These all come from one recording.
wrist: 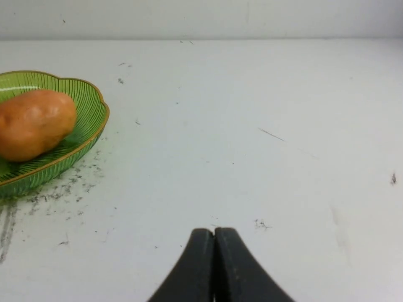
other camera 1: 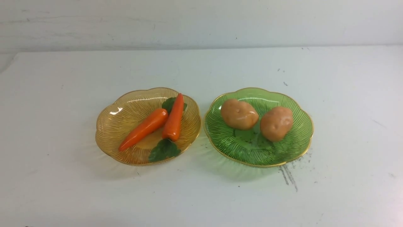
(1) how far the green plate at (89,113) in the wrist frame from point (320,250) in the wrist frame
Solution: About 0.289 m apart.
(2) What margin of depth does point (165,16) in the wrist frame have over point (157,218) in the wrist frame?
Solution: It's 0.364 m farther away.
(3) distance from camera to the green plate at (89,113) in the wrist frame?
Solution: Estimated at 0.438 m.
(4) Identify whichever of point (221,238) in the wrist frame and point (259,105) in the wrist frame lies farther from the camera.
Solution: The farther one is point (259,105) in the wrist frame.
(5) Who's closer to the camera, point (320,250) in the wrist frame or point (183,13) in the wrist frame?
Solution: Point (320,250) in the wrist frame is closer to the camera.
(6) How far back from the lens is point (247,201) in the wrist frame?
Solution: Somewhere near 0.349 m.
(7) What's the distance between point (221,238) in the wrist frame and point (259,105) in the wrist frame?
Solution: About 0.422 m.
